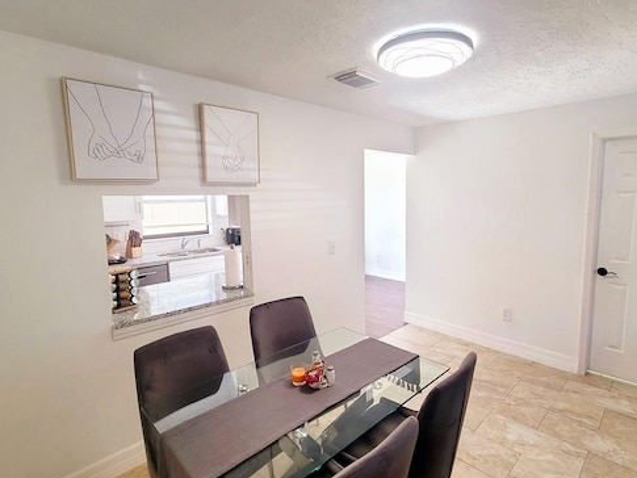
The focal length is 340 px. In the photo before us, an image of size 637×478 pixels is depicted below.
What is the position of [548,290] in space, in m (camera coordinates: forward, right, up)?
(2.95, 2.13, -0.48)

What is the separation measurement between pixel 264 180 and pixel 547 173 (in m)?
2.47

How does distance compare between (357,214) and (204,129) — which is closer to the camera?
(204,129)

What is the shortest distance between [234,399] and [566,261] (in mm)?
2905

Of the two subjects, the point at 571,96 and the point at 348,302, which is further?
the point at 348,302

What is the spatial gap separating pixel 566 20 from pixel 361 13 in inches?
35.0

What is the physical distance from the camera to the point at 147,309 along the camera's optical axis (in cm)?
228

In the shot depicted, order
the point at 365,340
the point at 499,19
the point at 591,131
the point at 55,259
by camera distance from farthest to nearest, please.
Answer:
the point at 591,131
the point at 365,340
the point at 55,259
the point at 499,19

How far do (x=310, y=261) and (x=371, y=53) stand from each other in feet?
5.65

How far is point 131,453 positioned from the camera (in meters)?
2.13

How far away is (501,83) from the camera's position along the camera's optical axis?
2.14 m

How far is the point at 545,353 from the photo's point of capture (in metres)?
3.01

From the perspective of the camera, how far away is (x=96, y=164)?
1.84 metres

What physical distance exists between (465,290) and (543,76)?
2.23 meters

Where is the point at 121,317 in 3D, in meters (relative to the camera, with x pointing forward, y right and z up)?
(2.14, -1.16, -0.46)

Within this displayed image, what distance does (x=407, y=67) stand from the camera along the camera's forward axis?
1.69 meters

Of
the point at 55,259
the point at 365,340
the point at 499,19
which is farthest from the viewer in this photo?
the point at 365,340

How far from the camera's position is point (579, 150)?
264cm

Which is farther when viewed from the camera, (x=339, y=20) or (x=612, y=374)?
(x=612, y=374)

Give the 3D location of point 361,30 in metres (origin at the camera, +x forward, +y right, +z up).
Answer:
(1.48, 0.20, 0.94)

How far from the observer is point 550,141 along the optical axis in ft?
9.14

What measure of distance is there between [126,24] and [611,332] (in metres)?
3.94

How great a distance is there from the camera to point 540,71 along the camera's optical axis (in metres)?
1.92
